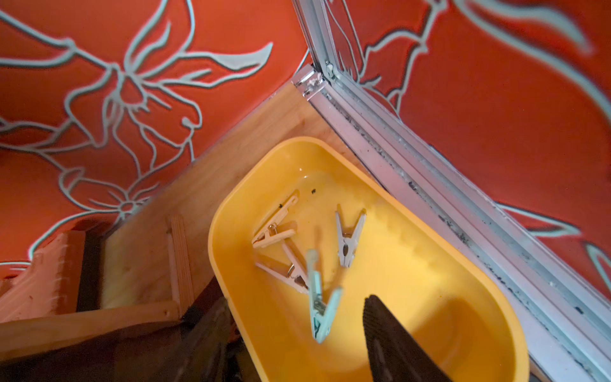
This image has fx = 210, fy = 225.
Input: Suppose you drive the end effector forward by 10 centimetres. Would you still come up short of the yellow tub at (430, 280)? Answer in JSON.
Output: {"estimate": false}
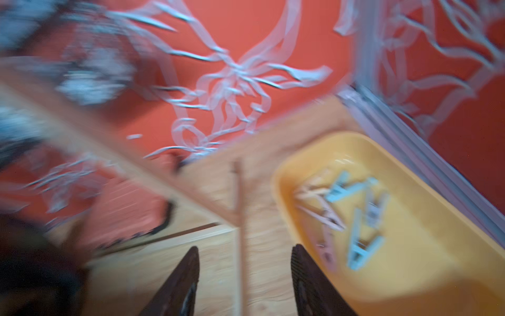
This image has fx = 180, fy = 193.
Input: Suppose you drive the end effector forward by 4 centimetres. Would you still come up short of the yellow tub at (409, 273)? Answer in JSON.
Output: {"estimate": true}
